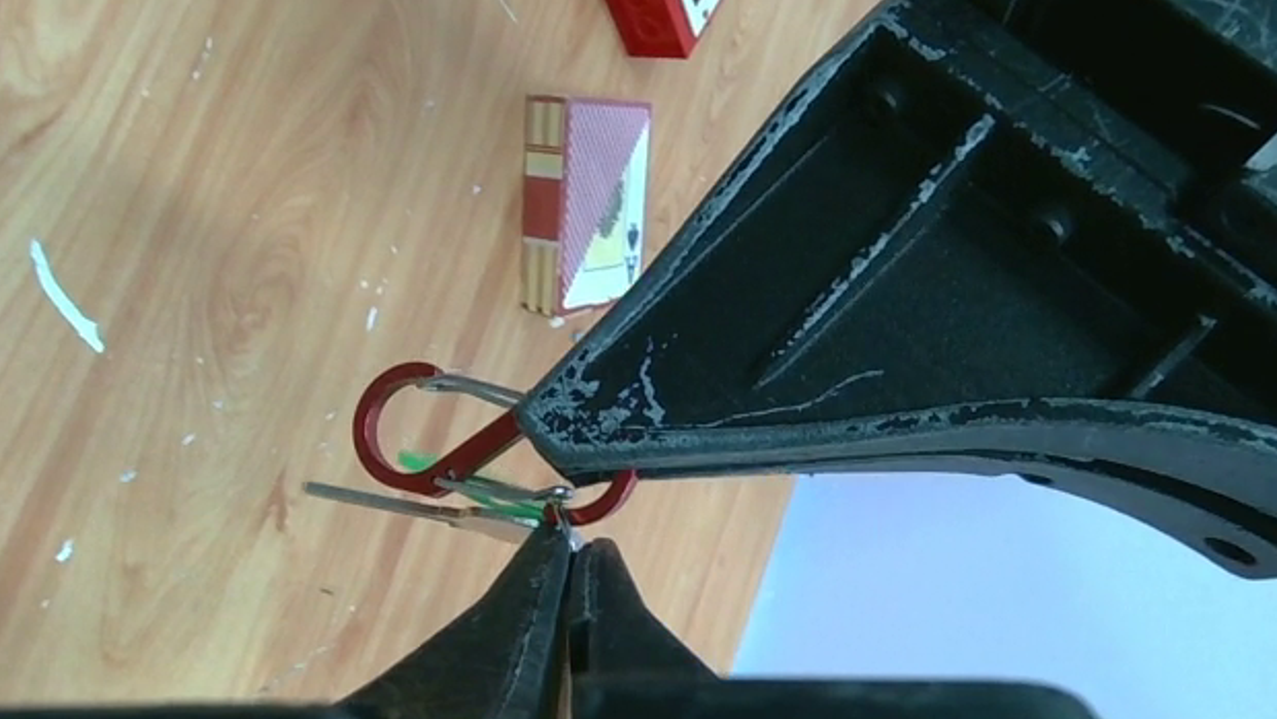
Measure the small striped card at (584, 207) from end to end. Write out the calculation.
Physical size: about 8.7 cm
Opposite edges: (581, 309), (588, 99)
Apparent size = sqrt((588 - 581)^2 + (309 - 99)^2) = 210 px
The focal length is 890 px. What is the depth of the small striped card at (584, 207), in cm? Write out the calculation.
Depth = focal length * physical size / apparent size = 890 * 8.7 / 210 = 36.9 cm
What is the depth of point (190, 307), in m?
0.26
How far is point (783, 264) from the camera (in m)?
0.13
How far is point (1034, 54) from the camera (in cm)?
11.6
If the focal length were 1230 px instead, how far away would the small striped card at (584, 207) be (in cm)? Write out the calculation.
Depth = focal length * physical size / apparent size = 1230 * 8.7 / 210 = 51.0 cm
